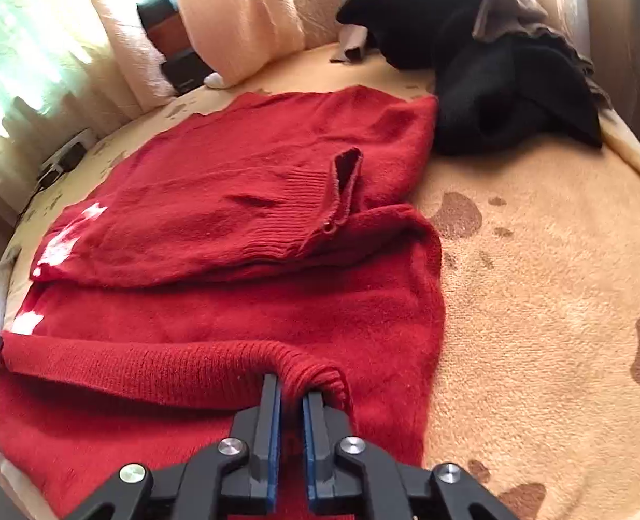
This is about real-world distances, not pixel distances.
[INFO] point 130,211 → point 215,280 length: 156 mm
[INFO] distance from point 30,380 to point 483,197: 372 mm
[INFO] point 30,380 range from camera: 162 mm
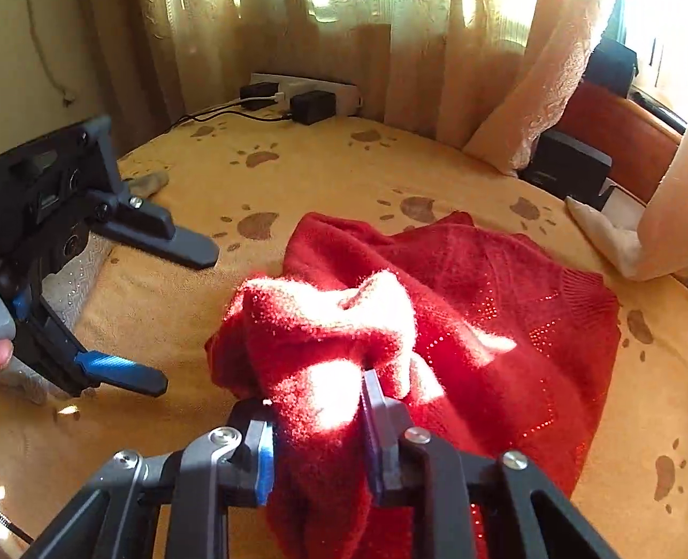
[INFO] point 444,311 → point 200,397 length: 163 mm
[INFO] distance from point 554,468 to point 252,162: 426 mm
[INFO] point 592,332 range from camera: 190 mm
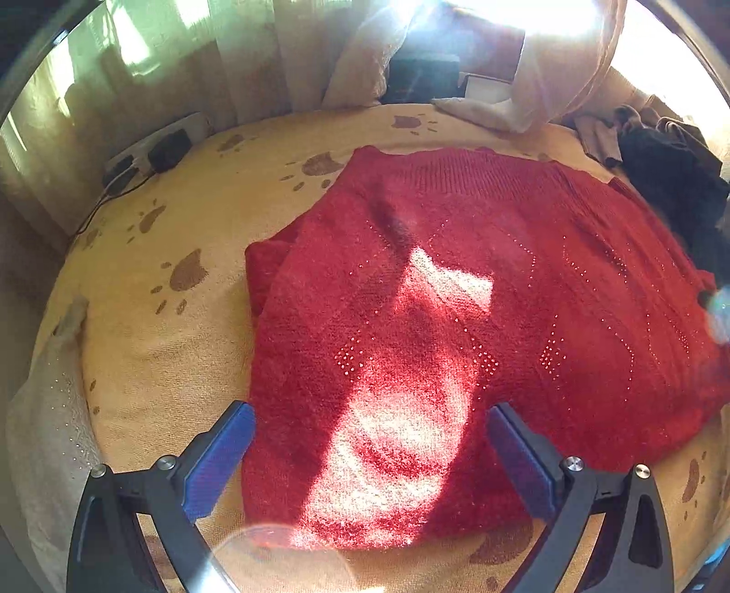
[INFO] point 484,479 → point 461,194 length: 195 mm
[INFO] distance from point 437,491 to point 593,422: 95 mm
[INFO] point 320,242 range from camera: 168 mm
